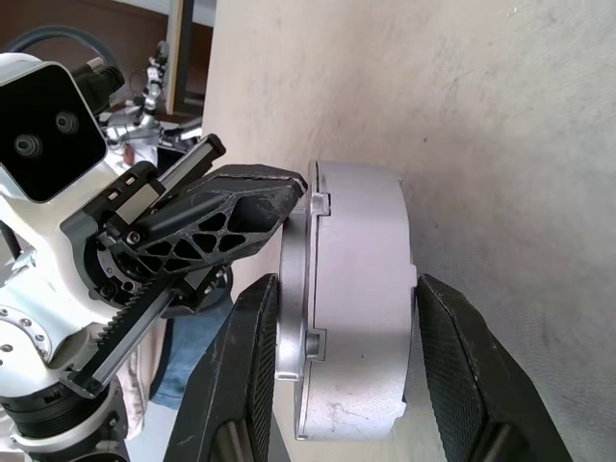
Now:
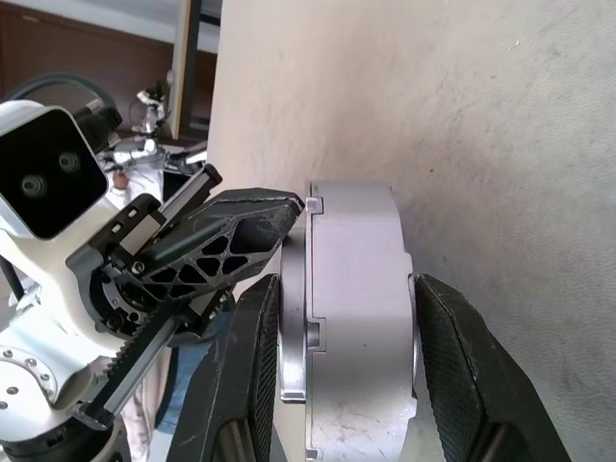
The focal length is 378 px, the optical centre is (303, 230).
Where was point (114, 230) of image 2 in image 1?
[110, 197]
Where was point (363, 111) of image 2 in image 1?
[359, 81]
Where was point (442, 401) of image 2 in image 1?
on the gripper
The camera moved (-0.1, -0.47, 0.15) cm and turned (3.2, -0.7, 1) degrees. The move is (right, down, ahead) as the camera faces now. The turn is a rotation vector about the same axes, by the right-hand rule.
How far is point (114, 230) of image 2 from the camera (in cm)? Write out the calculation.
Same point in image 1: (110, 197)
Lens distortion: small
Corrected for the turn = (110, 197) rotated by (-3.2, 0.7, -1) degrees = (116, 222)
Shift in y = 222 − 230 = -8 px, too small to triangulate
Depth ≈ 14.2 cm
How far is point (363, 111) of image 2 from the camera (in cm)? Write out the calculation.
Same point in image 1: (359, 81)
Lens distortion: small
Corrected for the turn = (359, 81) rotated by (-3.2, 0.7, -1) degrees = (360, 104)
Shift in y = 104 − 111 = -7 px, too small to triangulate
Depth ≈ 19.4 cm
